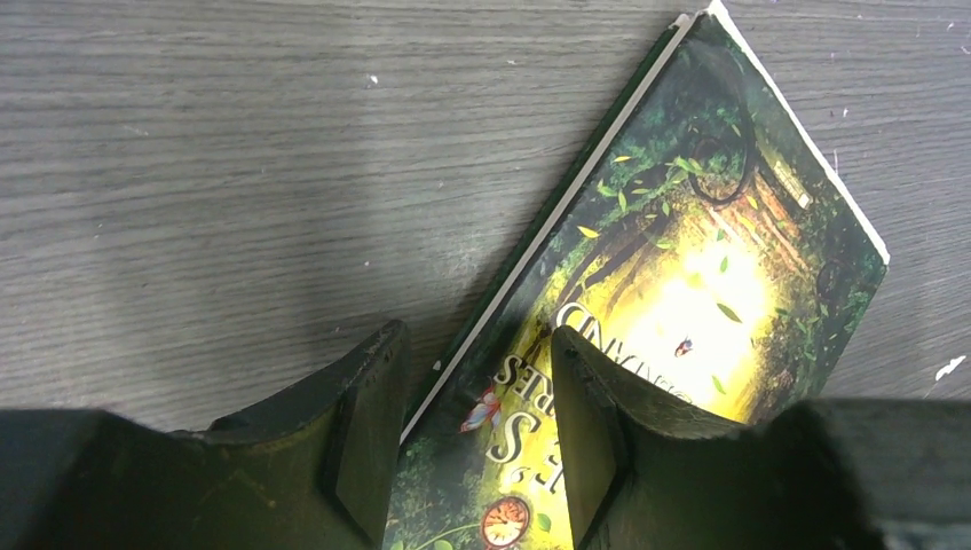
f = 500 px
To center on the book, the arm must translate right.
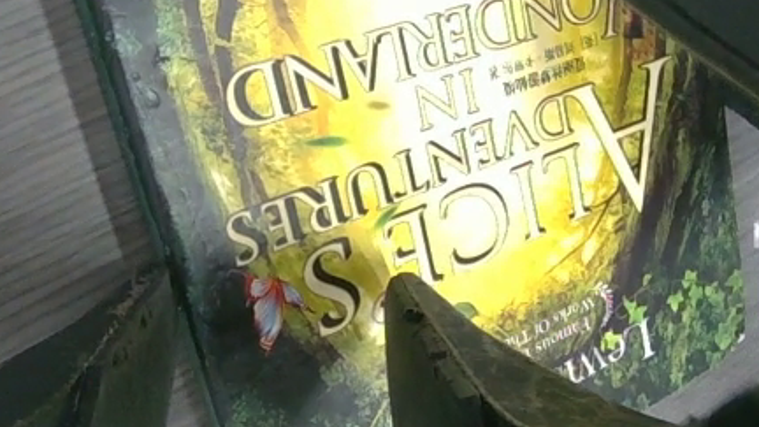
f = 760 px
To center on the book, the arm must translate right.
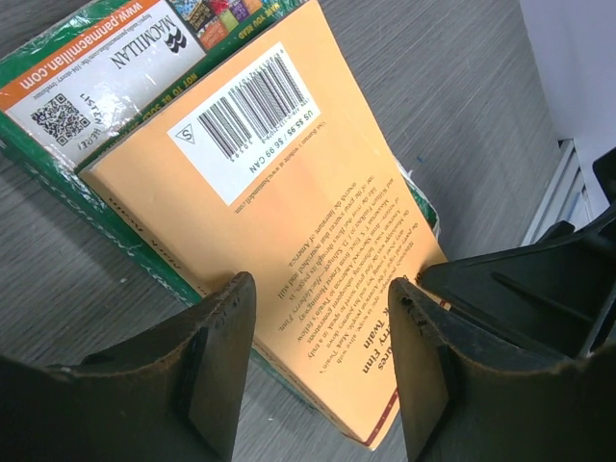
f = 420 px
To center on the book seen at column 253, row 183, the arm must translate left.
